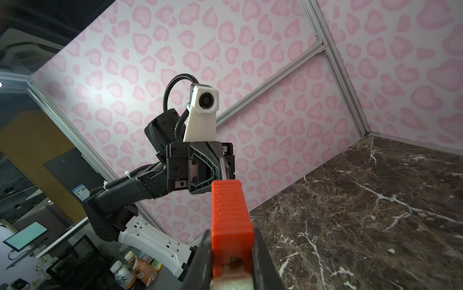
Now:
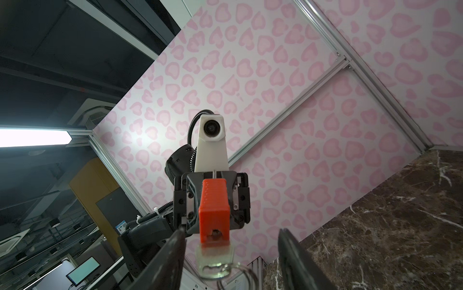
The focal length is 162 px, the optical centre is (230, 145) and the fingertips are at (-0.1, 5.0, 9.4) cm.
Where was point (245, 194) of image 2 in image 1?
[231, 161]
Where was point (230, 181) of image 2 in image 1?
[218, 151]
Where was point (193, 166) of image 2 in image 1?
[178, 133]
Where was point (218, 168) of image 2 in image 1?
[206, 138]
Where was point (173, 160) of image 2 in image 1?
[158, 123]
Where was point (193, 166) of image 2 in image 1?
[179, 133]
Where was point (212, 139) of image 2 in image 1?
[206, 111]
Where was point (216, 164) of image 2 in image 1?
[205, 135]
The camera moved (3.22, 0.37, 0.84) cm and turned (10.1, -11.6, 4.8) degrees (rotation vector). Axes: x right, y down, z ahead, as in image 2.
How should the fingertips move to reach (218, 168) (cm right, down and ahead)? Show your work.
Same point in image 1: (206, 138)
Lens distortion: small
With the camera's turn undone = (206, 138) rotated by (-10.1, 11.6, -4.8) degrees = (240, 167)
Parallax in x = 240 - 218 = 22 px
Pixels from centre = 240 - 230 = 10 px
Depth = (focal length × move right - pixels from centre × move ahead) / parallax = (162 × 3.22 - 10 × 0.84) / 22 = (521.64 - 8.4) / 22 = 513.24 / 22 = 23.3 cm
Right of the camera ≈ -1.7 cm
Down from the camera ≈ 3.1 cm
From the fingertips = (right, down, depth) - fingertips = (-1.7, 3.1, 23.3) - (-0.1, 5.0, 9.4) = (-1.6, -1.9, 13.9) cm
Between the fingers? no
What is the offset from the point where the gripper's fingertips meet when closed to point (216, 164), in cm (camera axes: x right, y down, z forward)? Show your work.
Same point in image 1: (205, 135)
Lens distortion: small
With the camera's turn undone = (205, 135) rotated by (-10.1, 11.6, -4.8) degrees = (238, 164)
Parallax in x = 238 - 216 = 22 px
Pixels from centre = 238 - 230 = 8 px
Depth = (focal length × move right - pixels from centre × move ahead) / parallax = (162 × 3.22 - 8 × 0.84) / 22 = (521.64 - 6.72) / 22 = 514.92 / 22 = 23.4 cm
Right of the camera ≈ -1.9 cm
Down from the camera ≈ 2.5 cm
From the fingertips = (right, down, depth) - fingertips = (-1.9, 2.5, 23.4) - (-0.1, 5.0, 9.4) = (-1.8, -2.5, 14.0) cm
Between the fingers? no
